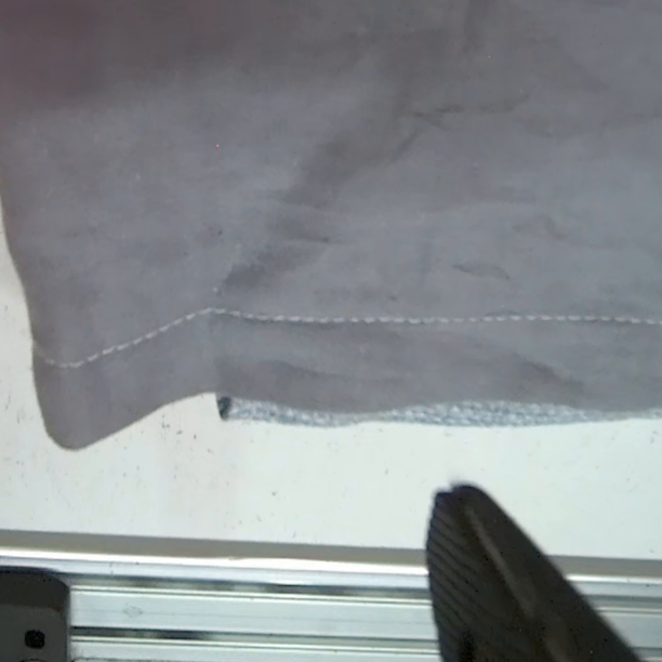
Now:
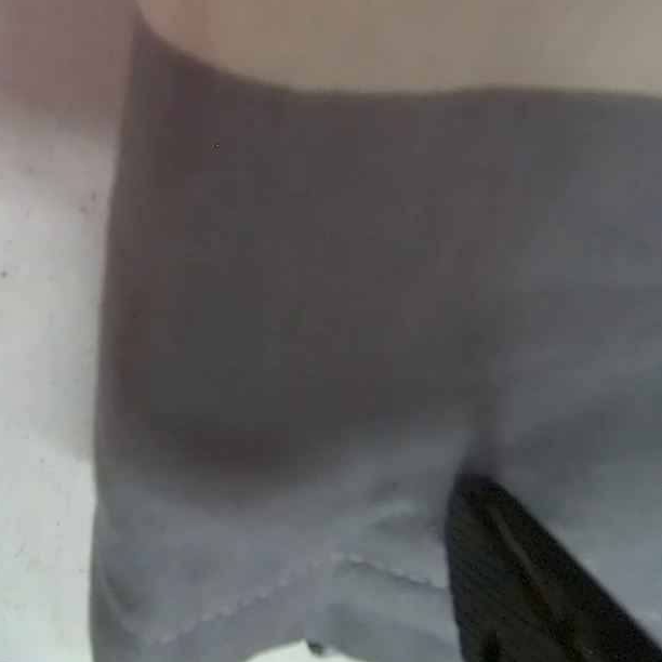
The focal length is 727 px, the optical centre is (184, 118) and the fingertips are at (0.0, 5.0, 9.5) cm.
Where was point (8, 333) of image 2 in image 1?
out of view
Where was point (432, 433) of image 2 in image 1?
[233, 183]
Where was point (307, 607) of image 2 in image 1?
[198, 362]
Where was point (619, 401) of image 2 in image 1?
[343, 133]
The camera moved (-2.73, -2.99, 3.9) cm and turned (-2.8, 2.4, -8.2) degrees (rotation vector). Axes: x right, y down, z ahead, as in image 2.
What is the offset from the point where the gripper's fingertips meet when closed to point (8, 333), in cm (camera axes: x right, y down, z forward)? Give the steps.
Match in image 1: out of view, so can't triangulate
Estimated depth ≈ 10.9 cm
Right of the camera ≈ -2.6 cm
Down from the camera ≈ 3.0 cm
Offset = (right, down, depth) − fingertips = (-2.6, 3.0, 10.9) − (0.0, 5.0, 9.5) = (-2.6, -2.0, 1.4) cm
Would the fingertips close on that exact spot? no
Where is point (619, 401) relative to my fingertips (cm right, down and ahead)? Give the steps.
Match in image 1: (343, 133)
Lens distortion: small
Without the rotation = (343, 133) rotated by (2.8, -2.4, 8.2) degrees = (310, 118)
Disparity in x = 310 − 619 = -309 px
Pixels from centre = 310 − 184 = 126 px
Depth = (focal length × move right − pixels from centre × move ahead) ÷ disparity = (727 × (-2.73) − 126 × 3.9) ÷ (-309) = (-1984.71 − 491.4) ÷ (-309) = -2476.11 ÷ (-309) = 8.0 cm
Right of the camera ≈ 4.8 cm
Down from the camera ≈ 2.9 cm
Offset = (right, down, depth) − fingertips = (4.8, 2.9, 8.0) − (0.0, 5.0, 9.5) = (4.8, -2.1, -1.5) cm
Would the fingertips close on that exact spot? no
